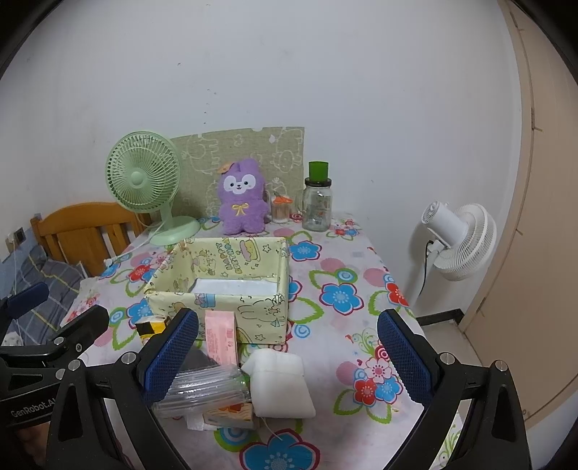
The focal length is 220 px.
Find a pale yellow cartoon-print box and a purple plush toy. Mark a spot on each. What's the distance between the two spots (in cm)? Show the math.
Pale yellow cartoon-print box: pixel (259, 258), depth ≈ 39.2 cm
Purple plush toy: pixel (244, 209), depth ≈ 58.1 cm
Gap across the image ≈ 13.8 cm
Depth gap = 58.1 - 39.2 = 18.9 cm
Total distance = sqrt(gap across the image^2 + depth gap^2) = sqrt(13.8^2 + 18.9^2) = 23.4 cm
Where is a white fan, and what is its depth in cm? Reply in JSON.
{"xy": [464, 234], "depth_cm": 55.1}
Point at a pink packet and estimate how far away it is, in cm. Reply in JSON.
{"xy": [219, 332], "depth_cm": 25.4}
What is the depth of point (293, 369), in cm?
23.9
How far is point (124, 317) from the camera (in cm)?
32.5
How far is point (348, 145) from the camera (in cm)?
62.3
